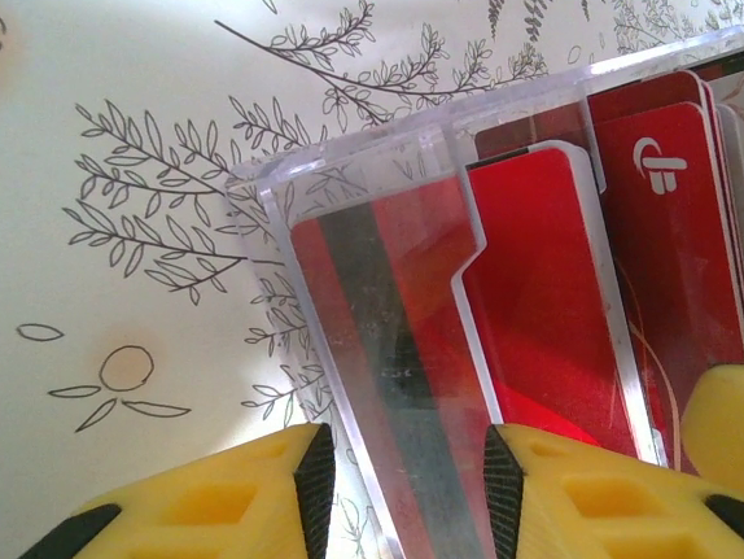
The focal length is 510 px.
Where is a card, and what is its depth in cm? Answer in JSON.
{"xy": [543, 293], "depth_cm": 9.2}
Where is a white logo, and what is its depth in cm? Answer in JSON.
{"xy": [661, 166], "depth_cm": 8.6}
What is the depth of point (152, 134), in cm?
9.3
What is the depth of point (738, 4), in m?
0.346
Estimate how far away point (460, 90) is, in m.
0.150
